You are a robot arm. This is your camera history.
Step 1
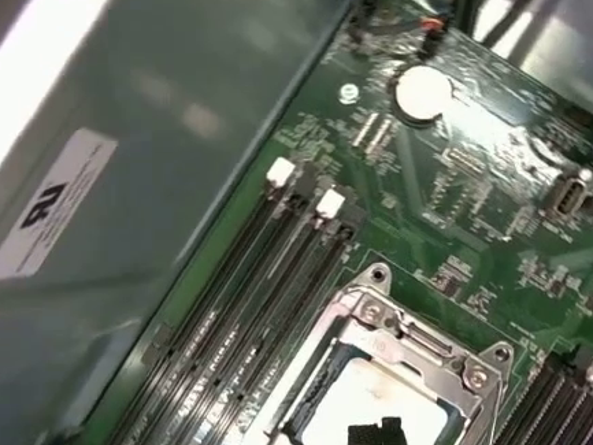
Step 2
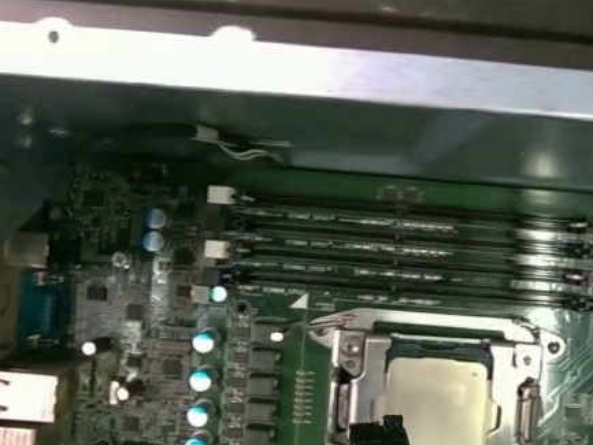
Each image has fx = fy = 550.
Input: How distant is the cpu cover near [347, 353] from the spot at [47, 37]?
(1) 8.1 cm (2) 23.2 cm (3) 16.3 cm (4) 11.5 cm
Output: 3
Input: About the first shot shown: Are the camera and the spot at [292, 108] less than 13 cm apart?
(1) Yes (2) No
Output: 2
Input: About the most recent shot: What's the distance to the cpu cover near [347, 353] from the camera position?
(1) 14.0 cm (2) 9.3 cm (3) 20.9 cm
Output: 3
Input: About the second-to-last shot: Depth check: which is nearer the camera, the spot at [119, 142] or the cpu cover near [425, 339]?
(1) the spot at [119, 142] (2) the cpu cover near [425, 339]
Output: 1
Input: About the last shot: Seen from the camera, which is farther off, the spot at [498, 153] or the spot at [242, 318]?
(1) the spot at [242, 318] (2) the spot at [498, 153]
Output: 1
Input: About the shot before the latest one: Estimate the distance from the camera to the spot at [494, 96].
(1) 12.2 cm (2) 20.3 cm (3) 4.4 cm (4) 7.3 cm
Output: 2
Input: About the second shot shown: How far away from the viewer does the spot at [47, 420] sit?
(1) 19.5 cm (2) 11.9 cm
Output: 1
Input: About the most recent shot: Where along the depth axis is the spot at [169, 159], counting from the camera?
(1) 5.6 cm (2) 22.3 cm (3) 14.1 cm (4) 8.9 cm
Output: 2
